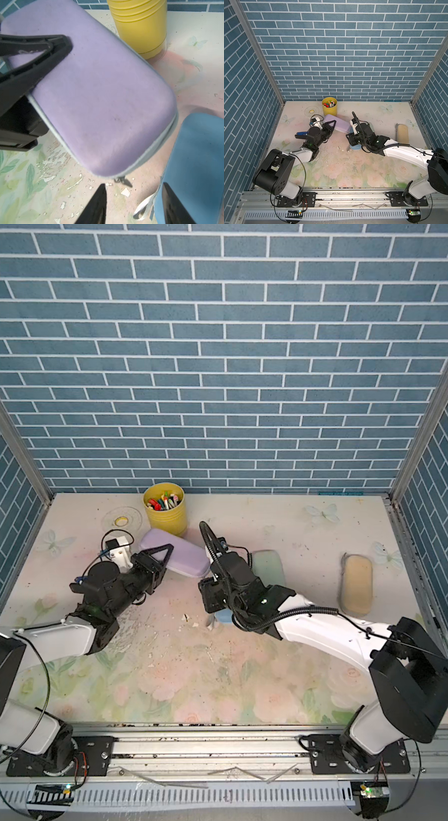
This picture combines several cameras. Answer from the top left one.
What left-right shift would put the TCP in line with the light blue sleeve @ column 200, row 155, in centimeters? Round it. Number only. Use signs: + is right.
10

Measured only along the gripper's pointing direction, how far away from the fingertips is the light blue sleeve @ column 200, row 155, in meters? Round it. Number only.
0.08

